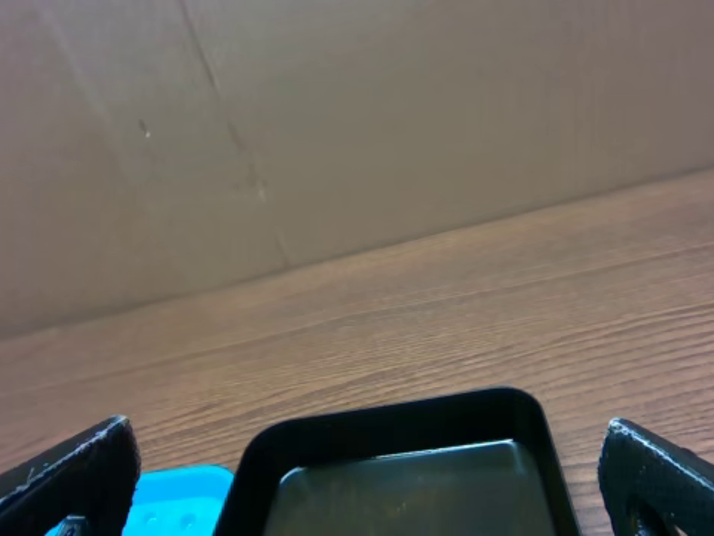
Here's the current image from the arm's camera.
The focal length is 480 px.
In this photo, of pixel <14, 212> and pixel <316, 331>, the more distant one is pixel <14, 212>.
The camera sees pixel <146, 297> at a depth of 70.1 centimetres.
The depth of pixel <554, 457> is 24.1 centimetres.
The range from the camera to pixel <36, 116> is 58.0 centimetres.
